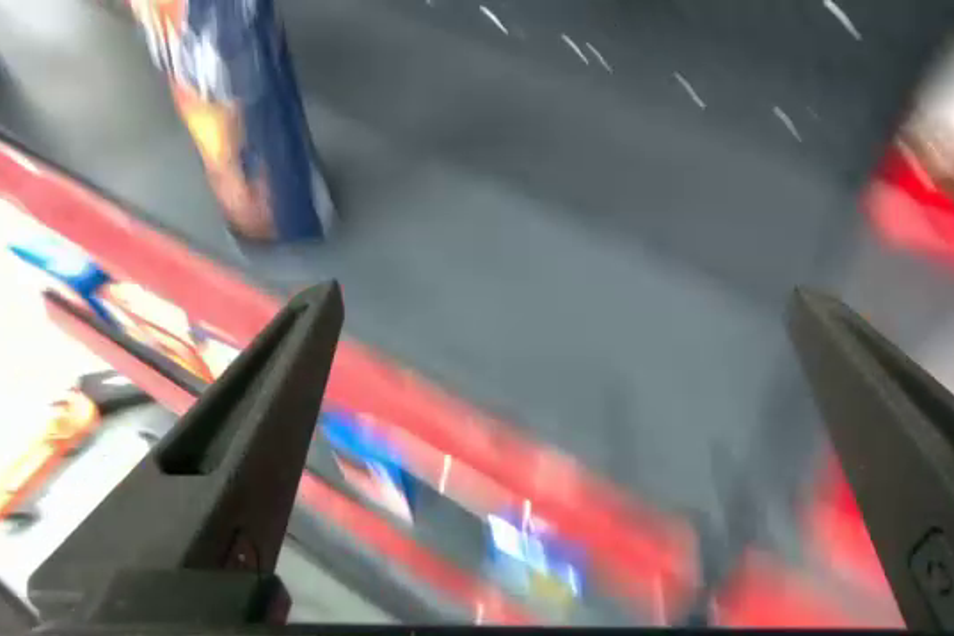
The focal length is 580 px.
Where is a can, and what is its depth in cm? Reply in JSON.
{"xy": [215, 38], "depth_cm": 24.8}
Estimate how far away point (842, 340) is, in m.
0.105
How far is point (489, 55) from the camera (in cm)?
47.9
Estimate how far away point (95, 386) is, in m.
1.201
